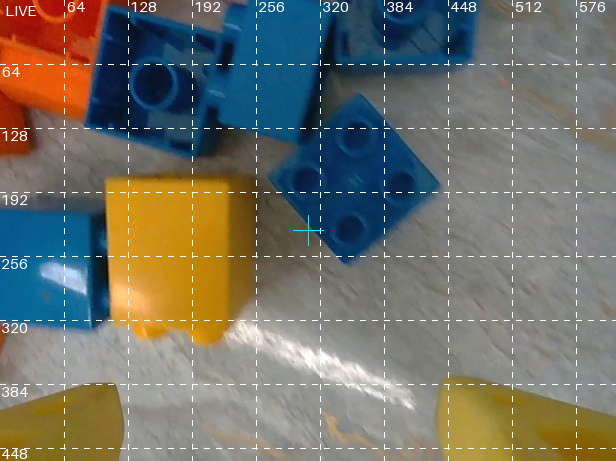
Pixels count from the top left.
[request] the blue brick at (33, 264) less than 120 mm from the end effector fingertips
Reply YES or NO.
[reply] YES
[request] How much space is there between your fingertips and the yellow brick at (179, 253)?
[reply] 43 mm
